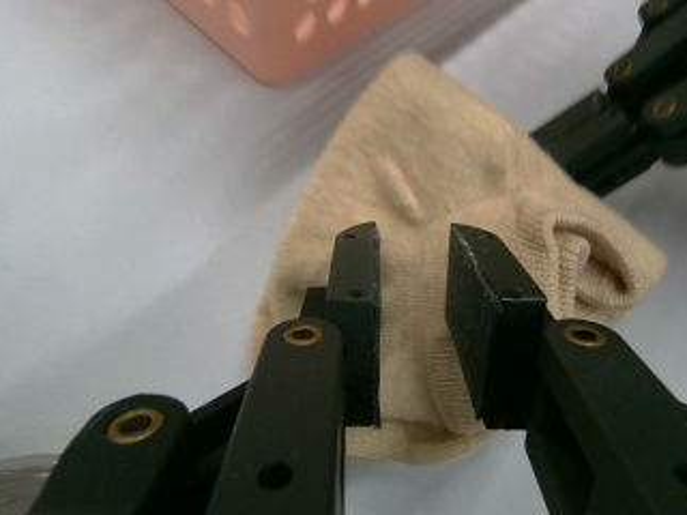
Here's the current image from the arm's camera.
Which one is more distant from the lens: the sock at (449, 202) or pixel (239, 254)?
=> pixel (239, 254)
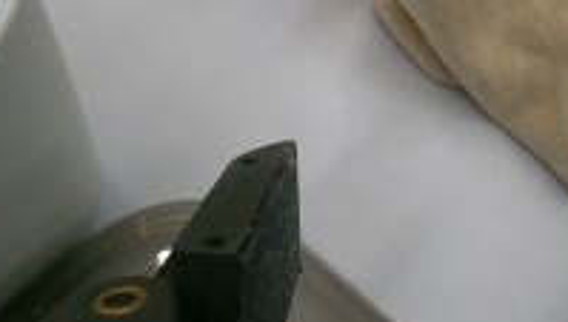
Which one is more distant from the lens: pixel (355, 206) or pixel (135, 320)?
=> pixel (355, 206)
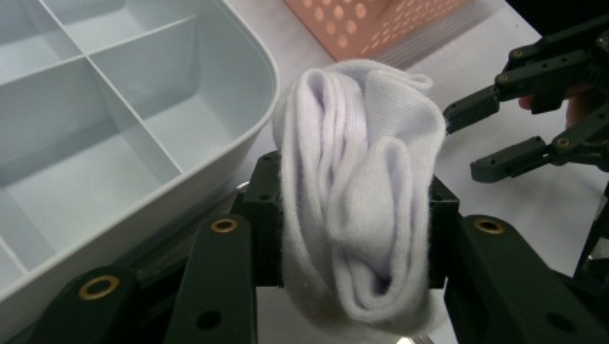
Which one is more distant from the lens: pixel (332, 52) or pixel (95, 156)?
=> pixel (332, 52)
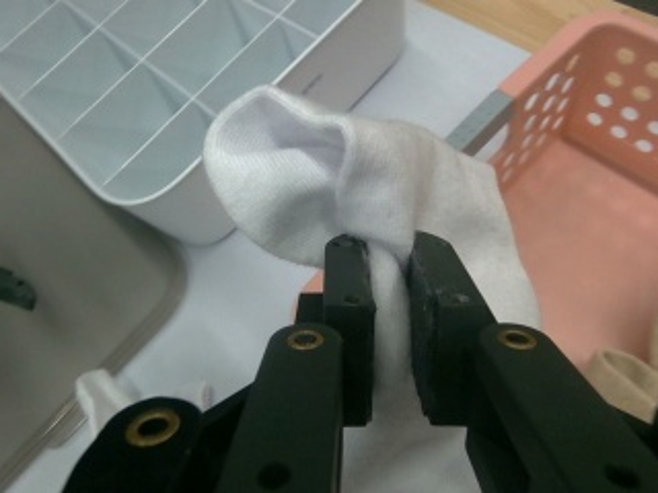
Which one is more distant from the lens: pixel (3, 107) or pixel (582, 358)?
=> pixel (3, 107)
